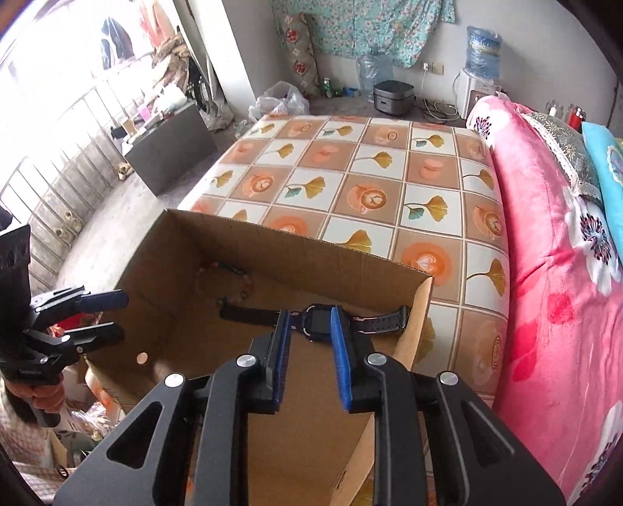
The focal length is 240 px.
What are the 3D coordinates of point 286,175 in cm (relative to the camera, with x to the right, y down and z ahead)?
(-4.0, -14.6, 40.8)

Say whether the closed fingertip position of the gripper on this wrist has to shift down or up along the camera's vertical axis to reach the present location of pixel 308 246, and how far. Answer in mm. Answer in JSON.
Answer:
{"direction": "up", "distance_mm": 46}

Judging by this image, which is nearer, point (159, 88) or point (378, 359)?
point (378, 359)

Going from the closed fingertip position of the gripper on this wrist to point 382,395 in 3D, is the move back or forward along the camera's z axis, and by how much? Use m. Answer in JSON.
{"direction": "back", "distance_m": 0.067}

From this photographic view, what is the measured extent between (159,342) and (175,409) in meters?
0.29

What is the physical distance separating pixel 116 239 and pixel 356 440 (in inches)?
67.93

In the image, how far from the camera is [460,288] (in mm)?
239

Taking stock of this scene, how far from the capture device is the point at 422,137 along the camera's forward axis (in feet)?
1.32

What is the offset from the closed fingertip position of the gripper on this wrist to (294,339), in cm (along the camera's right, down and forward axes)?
(-1.7, 5.3, 12.4)

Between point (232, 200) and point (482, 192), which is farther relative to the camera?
point (232, 200)

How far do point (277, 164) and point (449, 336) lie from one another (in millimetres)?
400

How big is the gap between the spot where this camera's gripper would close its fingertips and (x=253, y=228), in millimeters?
115

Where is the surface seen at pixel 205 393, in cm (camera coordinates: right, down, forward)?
(-3.5, 4.5, 6.6)

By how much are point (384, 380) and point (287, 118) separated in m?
0.62

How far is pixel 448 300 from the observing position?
0.776 feet

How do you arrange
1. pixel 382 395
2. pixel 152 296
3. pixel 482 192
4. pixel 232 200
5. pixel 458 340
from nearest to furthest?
pixel 382 395, pixel 458 340, pixel 152 296, pixel 482 192, pixel 232 200

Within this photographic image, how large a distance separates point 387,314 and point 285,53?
2.01m

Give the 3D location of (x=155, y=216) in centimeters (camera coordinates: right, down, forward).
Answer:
(-93.0, -24.7, 122.2)

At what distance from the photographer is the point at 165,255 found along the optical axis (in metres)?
0.27

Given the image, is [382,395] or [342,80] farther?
[342,80]

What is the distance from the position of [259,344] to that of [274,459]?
0.20m

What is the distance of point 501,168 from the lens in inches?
13.40

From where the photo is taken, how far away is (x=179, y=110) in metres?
1.10

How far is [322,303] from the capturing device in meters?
0.27

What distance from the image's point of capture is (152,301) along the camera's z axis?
0.849 feet

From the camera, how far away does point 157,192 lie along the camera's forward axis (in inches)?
52.08

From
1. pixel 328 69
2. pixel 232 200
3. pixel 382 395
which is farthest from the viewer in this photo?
pixel 328 69
